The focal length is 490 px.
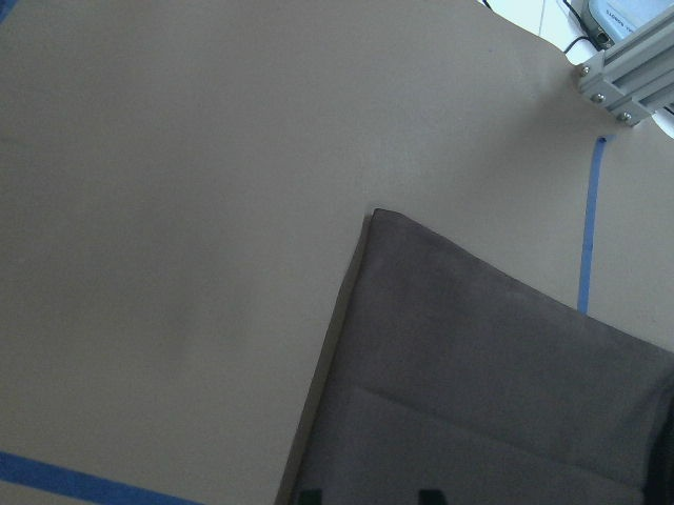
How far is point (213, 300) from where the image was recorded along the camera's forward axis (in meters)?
0.247

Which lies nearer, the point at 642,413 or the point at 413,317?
the point at 413,317

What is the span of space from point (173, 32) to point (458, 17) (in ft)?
0.724

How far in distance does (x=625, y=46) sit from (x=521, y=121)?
0.104 meters

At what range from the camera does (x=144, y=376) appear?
0.226m

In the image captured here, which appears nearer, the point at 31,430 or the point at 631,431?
the point at 31,430

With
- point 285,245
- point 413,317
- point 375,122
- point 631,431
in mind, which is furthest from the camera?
point 631,431

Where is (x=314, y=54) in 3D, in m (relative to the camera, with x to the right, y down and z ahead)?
(-0.015, -0.128, 0.312)

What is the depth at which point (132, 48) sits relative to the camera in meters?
0.263

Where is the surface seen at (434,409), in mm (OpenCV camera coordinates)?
(56, 89, 283)

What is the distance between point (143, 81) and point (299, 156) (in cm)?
9.2

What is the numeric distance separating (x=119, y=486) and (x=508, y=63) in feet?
1.263

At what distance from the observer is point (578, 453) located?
0.319m

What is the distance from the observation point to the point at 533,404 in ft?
1.030

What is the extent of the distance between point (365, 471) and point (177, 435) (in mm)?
99

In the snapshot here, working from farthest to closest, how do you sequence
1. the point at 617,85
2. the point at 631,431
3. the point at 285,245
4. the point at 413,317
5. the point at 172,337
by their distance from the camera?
the point at 617,85
the point at 631,431
the point at 413,317
the point at 285,245
the point at 172,337

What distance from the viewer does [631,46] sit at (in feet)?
1.242

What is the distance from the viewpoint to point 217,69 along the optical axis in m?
0.281

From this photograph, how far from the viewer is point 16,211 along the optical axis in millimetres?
221

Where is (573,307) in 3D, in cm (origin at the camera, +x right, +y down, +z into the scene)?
(16.9, 3.8, 35.1)

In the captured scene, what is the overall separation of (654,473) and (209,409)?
31.5 cm

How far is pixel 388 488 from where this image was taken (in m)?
0.259

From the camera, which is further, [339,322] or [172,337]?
[339,322]
